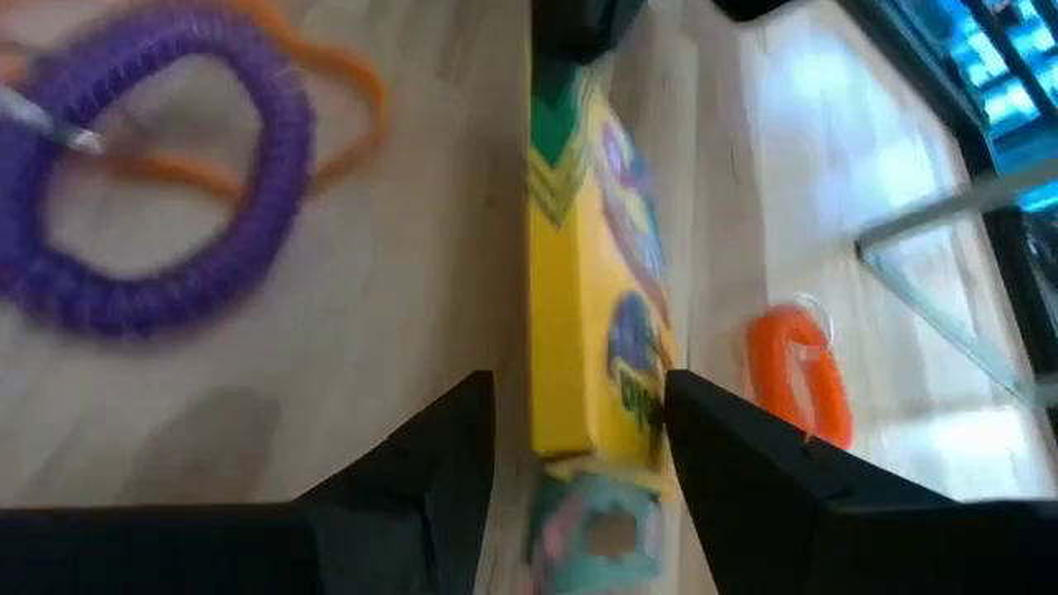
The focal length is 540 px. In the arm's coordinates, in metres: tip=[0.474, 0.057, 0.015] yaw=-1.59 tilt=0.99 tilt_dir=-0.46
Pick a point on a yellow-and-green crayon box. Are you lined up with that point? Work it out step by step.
Yellow-and-green crayon box: at (600, 321)
Where the gripper would land if lowered straight down: (593, 384)
Gap right in the picture: about -0.014 m
Gap up in the picture: about 0.003 m
Picture right, in the arm's axes = (cos(yaw), sin(yaw)) = (cos(-1.59), sin(-1.59)) = (-0.019, -1.000)
Picture up, in the arm's axes = (-sin(yaw), cos(yaw)) = (1.000, -0.019)
Move = gap right * picture right + gap up * picture up = -0.014 * (-0.019, -1.000) + 0.003 * (1.000, -0.019) = (0.003, 0.014) m
Goal = tip + move = (0.474, 0.057) + (0.003, 0.014) = (0.477, 0.071) m
Distance to move = sqrt(0.003^2 + 0.014^2) = 0.014 m
Lined up (within 0.02 m)? 0.014 < 0.02, so yes
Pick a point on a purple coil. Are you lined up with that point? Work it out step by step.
Purple coil: at (96, 304)
Where the gripper would land if lowered straight down: (593, 384)
Gap right in the picture: about -0.083 m
Gap up in the picture: about -0.002 m
Picture right, in the arm's axes = (cos(yaw), sin(yaw)) = (cos(-1.59), sin(-1.59)) = (-0.019, -1.000)
Picture up, in the arm's axes = (-sin(yaw), cos(yaw)) = (1.000, -0.019)
Move = gap right * picture right + gap up * picture up = -0.083 * (-0.019, -1.000) + (-0.002) * (1.000, -0.019) = (0.000, 0.083) m
Goal = tip + move = (0.474, 0.057) + (0.000, 0.083) = (0.474, 0.140) m
Distance to move = sqrt(0.000^2 + 0.083^2) = 0.083 m
Lined up (within 0.02 m)? 0.083 >= 0.02, so no
